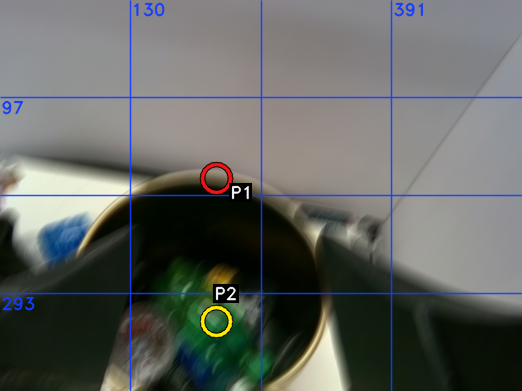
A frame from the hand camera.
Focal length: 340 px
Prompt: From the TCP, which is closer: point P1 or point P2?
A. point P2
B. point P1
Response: B

